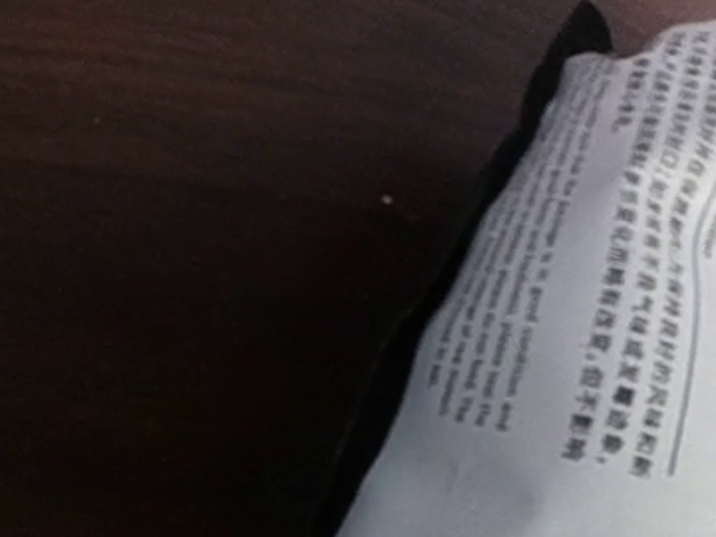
**Question:** Find the depth of the point at (601,372). Give it in millimeters.
**Answer:** 94 mm

**Question:** Find the depth of the point at (575,245). Give it in millimeters.
**Answer:** 103 mm

**Question:** Find the depth of the point at (331,378). Give it in millimeters.
**Answer:** 159 mm

**Question:** Find the depth of the point at (577,317). Give it in millimeters.
**Answer:** 98 mm

**Question:** Find the depth of the point at (601,380). Give it in millimeters.
**Answer:** 94 mm

**Question:** Find the depth of the point at (693,464). Give it in millimeters.
**Answer:** 90 mm

**Question:** What depth does the camera see the point at (315,219) at in millimeters?
**Answer:** 166 mm

**Question:** Estimate how far the point at (601,380) lies from the point at (315,219) in the physical scene. Give it in millimeters.
**Answer:** 91 mm

